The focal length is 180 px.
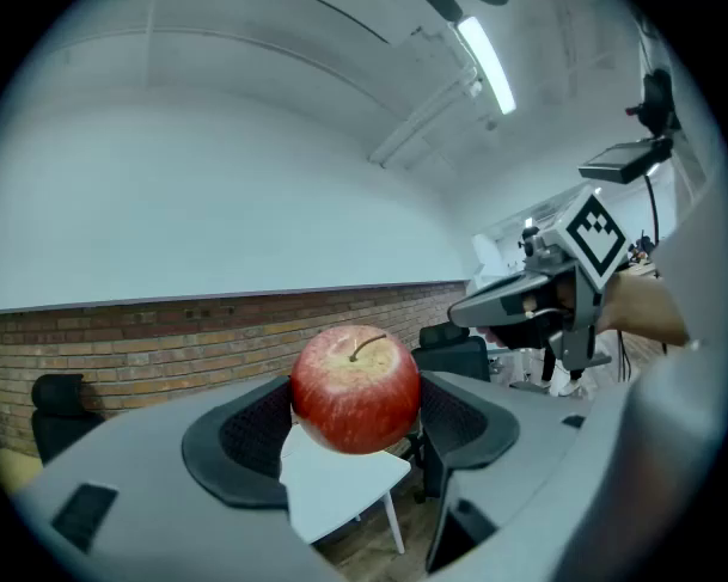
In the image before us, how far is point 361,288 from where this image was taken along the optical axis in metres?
1.26

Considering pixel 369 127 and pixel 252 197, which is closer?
pixel 252 197

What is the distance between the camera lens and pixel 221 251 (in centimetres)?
62.1

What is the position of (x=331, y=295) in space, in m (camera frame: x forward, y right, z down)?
(1.092, -0.198, 0.029)

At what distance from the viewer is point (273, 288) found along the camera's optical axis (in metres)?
0.74

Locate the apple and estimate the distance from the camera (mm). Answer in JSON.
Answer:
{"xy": [355, 388], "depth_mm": 70}

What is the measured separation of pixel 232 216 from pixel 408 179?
2.14 metres

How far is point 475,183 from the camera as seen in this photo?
2.44 m

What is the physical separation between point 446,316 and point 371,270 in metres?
1.33

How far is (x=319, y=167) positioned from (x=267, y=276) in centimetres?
91.7

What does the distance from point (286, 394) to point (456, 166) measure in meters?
3.59

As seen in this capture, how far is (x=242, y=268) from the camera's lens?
66.8 centimetres

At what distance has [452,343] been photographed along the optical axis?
105.4 cm

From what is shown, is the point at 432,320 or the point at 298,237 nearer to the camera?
the point at 298,237

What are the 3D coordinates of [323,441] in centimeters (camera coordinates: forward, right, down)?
(6.9, -1.9, 7.1)

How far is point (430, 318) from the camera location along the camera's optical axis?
177.8 cm

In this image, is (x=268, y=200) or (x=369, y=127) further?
(x=369, y=127)

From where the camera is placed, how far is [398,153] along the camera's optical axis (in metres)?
1.65

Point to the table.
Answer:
(336, 491)
